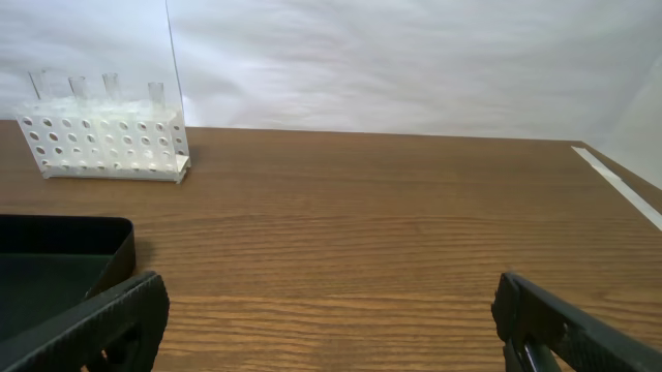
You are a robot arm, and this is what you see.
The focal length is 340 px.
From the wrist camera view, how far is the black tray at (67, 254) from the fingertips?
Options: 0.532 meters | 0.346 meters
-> 0.346 meters
